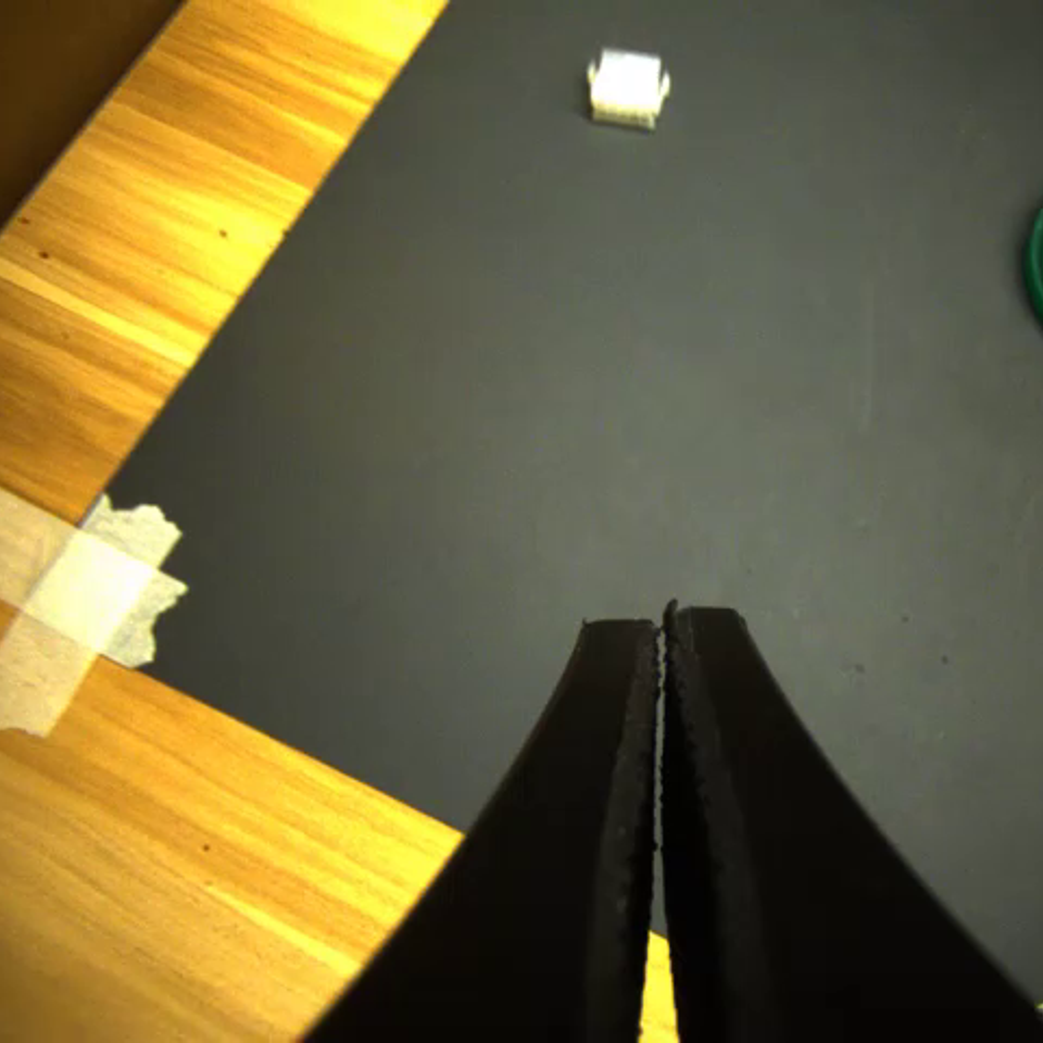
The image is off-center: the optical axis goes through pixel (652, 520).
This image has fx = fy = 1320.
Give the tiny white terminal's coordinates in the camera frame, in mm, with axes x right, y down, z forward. (-8, -132, 405)
